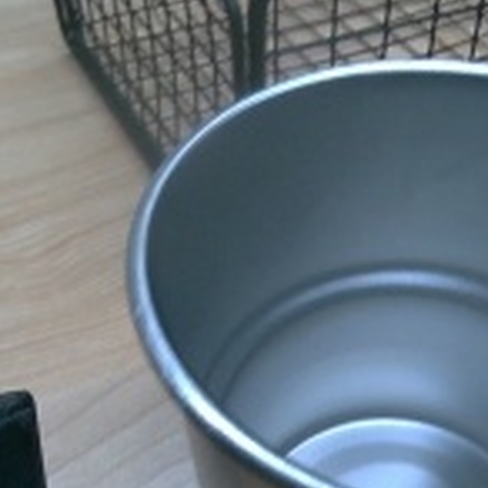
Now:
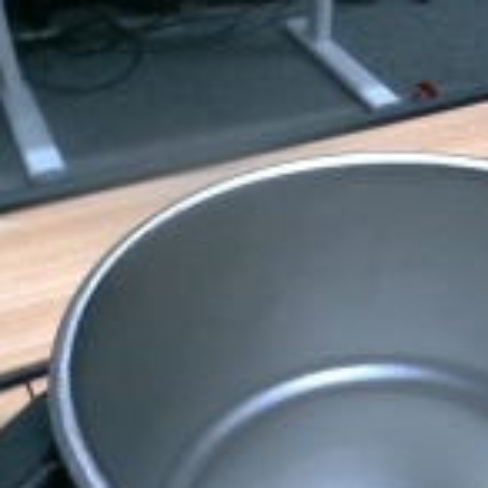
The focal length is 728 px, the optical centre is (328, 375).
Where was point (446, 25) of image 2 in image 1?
out of view
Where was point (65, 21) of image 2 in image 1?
out of view
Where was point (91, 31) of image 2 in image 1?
out of view
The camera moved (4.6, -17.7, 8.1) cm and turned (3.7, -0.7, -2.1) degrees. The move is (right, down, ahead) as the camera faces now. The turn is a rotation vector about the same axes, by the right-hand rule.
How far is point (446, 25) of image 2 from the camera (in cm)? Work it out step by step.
Same point in image 1: out of view, so can't triangulate
Depth by eye ≈ 193.9 cm
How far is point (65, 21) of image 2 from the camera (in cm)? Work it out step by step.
Same point in image 1: out of view, so can't triangulate
Depth by eye ≈ 179.9 cm
